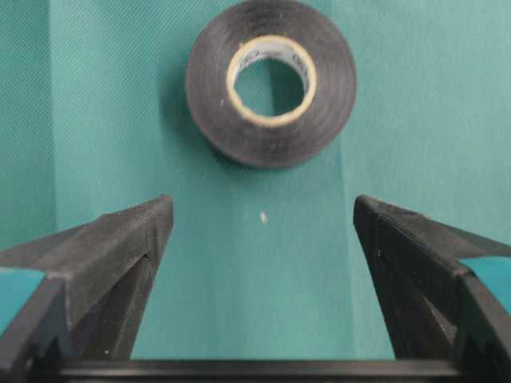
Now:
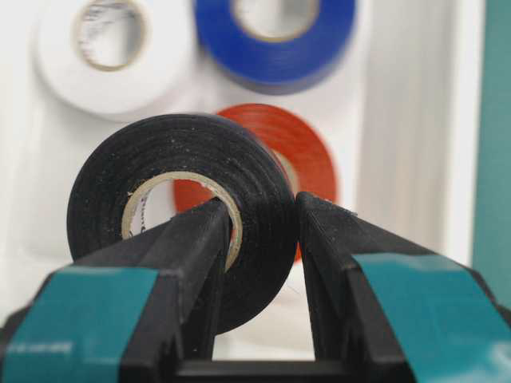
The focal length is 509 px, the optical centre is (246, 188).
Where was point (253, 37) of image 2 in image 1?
out of view
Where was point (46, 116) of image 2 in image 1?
out of view
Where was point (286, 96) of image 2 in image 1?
out of view
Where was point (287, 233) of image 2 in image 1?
moved
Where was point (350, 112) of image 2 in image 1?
out of view
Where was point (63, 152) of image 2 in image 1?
out of view
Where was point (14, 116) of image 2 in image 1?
out of view
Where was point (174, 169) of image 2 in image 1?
moved
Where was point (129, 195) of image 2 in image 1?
moved
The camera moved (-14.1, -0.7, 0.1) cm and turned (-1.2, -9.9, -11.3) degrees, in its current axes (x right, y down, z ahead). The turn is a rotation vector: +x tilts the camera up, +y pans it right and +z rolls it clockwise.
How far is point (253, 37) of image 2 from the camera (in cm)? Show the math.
Same point in image 1: out of view, so can't triangulate
Depth by eye ~ 22.1 cm
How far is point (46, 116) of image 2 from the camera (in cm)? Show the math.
Same point in image 1: out of view, so can't triangulate
Depth by eye ~ 25.3 cm
